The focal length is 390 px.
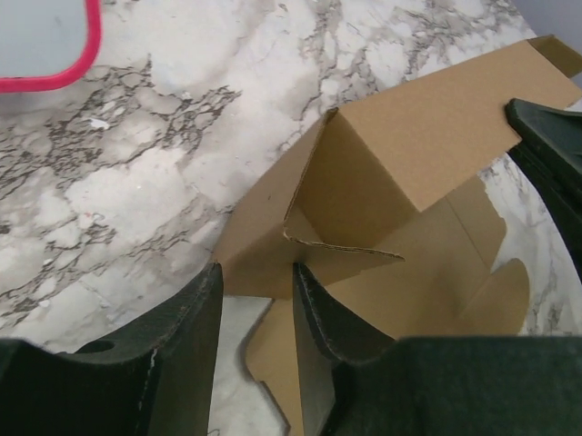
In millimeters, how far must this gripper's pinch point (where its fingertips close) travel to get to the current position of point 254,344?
66

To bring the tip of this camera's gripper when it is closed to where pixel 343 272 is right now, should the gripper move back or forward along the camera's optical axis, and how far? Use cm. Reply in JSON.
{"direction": "forward", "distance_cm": 3.1}

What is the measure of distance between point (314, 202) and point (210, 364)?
0.294ft

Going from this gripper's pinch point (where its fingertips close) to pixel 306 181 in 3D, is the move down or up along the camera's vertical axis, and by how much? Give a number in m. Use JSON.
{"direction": "up", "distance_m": 0.037}

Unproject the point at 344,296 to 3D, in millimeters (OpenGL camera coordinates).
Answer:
(31, -47, -234)

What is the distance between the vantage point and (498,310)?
309 millimetres

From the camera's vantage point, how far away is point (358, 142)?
14.4 centimetres

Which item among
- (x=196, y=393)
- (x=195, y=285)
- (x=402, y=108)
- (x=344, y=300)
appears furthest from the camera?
(x=344, y=300)

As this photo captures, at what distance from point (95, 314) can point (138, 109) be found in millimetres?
110

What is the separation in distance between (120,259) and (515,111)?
0.641ft

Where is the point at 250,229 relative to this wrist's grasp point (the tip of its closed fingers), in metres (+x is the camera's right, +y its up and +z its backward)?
(-0.004, 0.016, -0.013)

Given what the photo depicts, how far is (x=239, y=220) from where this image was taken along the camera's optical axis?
0.189 m

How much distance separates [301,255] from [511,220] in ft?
1.008

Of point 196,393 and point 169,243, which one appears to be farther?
point 169,243

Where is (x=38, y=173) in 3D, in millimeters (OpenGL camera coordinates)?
(-113, 20, -171)

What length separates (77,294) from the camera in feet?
0.536

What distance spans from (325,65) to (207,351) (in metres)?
0.259

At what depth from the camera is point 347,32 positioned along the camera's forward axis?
0.341m

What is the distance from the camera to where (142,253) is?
7.25 inches

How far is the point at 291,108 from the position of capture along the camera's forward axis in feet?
0.893

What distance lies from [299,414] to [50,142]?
179 mm

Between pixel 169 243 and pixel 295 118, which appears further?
pixel 295 118

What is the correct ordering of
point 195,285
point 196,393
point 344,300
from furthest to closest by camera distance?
point 344,300
point 195,285
point 196,393

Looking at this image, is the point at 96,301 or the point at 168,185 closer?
the point at 96,301

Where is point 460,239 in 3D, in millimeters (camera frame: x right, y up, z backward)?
(133, -17, -315)

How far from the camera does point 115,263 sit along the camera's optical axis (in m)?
0.176

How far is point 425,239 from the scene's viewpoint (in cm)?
29.2
